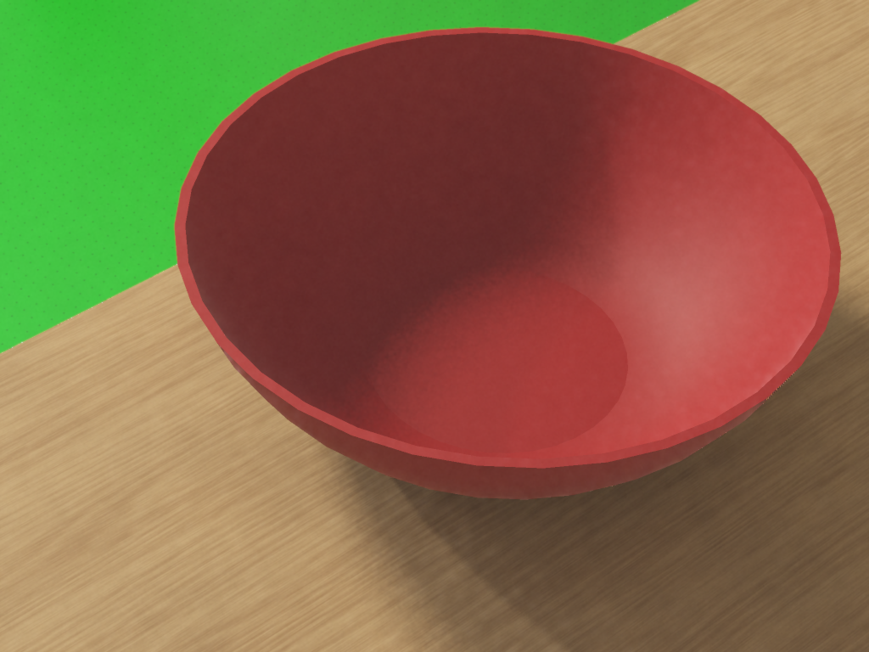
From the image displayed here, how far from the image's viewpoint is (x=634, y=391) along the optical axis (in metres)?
0.556

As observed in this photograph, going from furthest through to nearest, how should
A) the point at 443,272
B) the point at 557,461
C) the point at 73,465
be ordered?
the point at 443,272 → the point at 73,465 → the point at 557,461

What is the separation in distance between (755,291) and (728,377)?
0.102 feet

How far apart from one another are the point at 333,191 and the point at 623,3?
1.485 metres

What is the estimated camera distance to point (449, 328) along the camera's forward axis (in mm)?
573

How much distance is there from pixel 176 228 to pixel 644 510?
151 mm

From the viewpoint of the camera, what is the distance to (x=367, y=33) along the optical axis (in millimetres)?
1967

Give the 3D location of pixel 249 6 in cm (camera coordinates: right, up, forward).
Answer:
(-19.4, 33.5, 199.5)

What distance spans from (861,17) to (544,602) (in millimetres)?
304

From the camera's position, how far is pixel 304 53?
6.361ft

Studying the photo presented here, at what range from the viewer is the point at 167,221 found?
1745 mm

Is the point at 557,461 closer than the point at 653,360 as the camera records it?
Yes

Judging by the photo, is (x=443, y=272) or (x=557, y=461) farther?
(x=443, y=272)

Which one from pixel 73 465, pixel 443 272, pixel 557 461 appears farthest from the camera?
pixel 443 272

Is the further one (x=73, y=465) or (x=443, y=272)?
(x=443, y=272)

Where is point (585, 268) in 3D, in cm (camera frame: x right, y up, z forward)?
(4.7, 1.8, 59.2)

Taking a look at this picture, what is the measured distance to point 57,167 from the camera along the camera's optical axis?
1.794 metres

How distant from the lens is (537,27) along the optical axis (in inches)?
78.16

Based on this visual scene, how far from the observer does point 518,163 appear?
60.3cm

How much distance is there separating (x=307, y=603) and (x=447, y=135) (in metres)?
0.169

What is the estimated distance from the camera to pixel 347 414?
0.541 meters

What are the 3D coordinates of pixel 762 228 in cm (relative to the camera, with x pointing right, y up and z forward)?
(9.6, 2.9, 56.0)

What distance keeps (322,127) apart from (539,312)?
8.7cm
